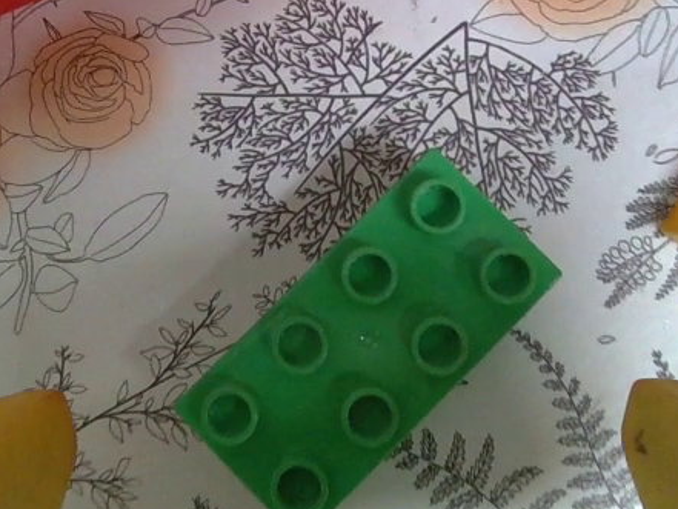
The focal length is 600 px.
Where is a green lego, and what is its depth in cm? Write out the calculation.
Position in the image: (305, 406)
Endpoints: (237, 474), (497, 213)
Size in pixels = sqrt((497 - 237)**2 + (474 - 213)**2) = 368 px
Actual size ~ 6.1 cm
Depth = focal length * actual size / size in pixels = 600 * 6.1 / 368 = 9.9 cm
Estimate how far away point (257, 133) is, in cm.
12.4
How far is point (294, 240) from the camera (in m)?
0.12
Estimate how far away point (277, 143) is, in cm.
12.4
